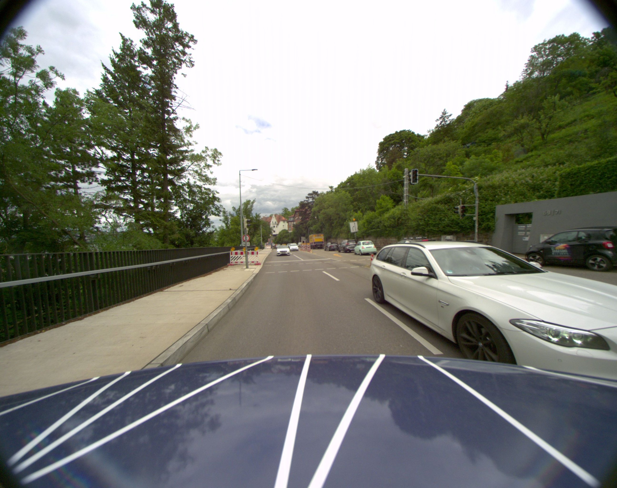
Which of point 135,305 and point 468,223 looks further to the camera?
point 468,223

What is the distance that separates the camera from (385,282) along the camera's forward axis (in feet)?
15.6

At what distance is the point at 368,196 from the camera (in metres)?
47.1

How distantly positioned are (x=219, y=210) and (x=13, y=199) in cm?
1161

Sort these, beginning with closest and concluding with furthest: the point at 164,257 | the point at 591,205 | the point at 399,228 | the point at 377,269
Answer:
1. the point at 377,269
2. the point at 164,257
3. the point at 591,205
4. the point at 399,228

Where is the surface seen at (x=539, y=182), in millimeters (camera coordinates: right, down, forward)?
(15221, -4229, 14388)

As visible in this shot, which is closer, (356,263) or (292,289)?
(292,289)

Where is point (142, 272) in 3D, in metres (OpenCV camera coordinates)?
(-4.83, 0.76, 6.25)

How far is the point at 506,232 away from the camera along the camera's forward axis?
13977 millimetres

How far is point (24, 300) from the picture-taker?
11.3ft

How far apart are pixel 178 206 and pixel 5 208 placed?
7.23 metres

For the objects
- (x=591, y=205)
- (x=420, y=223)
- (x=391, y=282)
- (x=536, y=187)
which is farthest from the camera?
(x=420, y=223)

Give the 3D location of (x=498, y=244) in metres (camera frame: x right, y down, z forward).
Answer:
(12.44, -0.15, 14.25)

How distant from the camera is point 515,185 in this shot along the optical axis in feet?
48.3

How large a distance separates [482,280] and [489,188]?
16594 millimetres

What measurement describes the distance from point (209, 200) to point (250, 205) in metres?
18.4

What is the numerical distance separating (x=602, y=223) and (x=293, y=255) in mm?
25724

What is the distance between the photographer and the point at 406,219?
22358mm

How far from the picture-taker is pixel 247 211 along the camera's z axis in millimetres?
34902

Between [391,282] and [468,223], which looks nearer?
[391,282]

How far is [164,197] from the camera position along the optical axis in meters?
13.5

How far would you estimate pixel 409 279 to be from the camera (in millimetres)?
3982

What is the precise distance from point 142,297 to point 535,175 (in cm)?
2377
